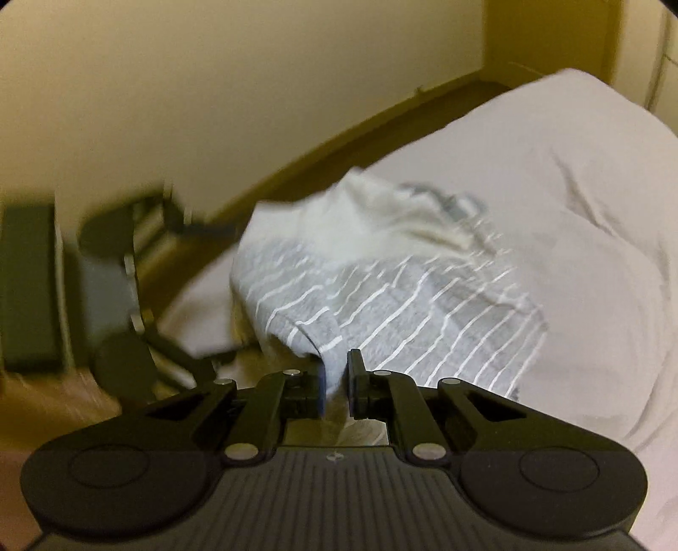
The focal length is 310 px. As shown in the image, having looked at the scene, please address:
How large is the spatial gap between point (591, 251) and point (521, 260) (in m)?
0.131

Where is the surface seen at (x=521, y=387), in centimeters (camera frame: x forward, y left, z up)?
(29.3, -20.5, -10.8)

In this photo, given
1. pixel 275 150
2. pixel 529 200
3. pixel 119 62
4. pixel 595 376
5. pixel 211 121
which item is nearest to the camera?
pixel 595 376

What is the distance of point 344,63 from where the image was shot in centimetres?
116.5

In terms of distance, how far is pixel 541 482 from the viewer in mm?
41

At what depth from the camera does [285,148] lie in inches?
51.50

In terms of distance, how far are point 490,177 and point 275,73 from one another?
1.020m

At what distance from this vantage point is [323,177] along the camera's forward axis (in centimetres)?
138.2

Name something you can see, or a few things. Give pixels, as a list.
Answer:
- striped garment (381,305)

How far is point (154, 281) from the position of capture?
1196 mm

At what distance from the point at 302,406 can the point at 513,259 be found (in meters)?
0.378

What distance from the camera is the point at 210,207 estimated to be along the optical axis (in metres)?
1.266

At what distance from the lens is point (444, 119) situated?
1499 mm

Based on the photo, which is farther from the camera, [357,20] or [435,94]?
[435,94]

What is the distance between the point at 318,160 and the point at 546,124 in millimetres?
1136

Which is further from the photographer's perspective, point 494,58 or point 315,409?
point 494,58

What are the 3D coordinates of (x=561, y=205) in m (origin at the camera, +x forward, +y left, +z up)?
(0.389, -0.355, 0.132)

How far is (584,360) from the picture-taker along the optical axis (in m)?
0.289
